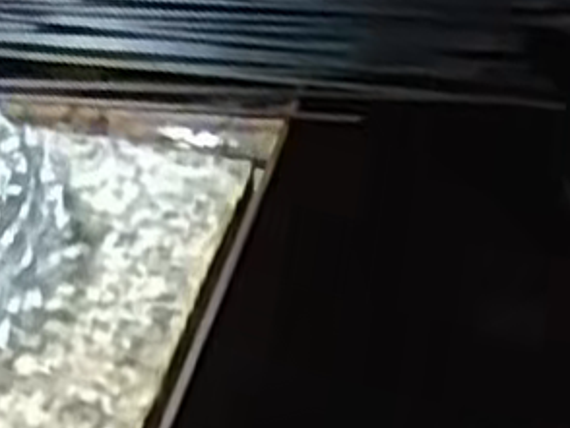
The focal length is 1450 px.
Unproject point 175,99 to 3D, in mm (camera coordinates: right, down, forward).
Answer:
(-41, -42, 537)

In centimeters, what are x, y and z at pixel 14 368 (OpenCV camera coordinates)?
(-7.7, 4.4, 41.4)

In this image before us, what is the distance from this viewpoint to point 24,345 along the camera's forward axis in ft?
1.38

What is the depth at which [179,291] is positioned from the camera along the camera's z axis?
436 mm

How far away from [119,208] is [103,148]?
0.113 ft

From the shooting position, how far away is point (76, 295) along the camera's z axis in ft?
1.43

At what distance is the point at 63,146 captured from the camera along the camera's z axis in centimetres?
49.6

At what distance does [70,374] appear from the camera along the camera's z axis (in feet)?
1.35

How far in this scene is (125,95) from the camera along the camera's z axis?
53.9 cm

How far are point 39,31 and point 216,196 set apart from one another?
0.422 ft

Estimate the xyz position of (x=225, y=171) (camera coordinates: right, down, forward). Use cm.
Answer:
(-2.0, -1.4, 47.8)

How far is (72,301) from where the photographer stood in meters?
0.43

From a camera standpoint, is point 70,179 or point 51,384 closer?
point 51,384

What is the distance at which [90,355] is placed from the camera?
1.370ft

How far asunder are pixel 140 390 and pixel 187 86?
162 millimetres

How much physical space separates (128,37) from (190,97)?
3.7 cm

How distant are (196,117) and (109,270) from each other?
0.11 meters

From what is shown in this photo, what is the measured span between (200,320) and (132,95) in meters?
0.13

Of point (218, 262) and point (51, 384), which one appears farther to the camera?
point (218, 262)

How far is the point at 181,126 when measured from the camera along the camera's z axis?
1.757 feet
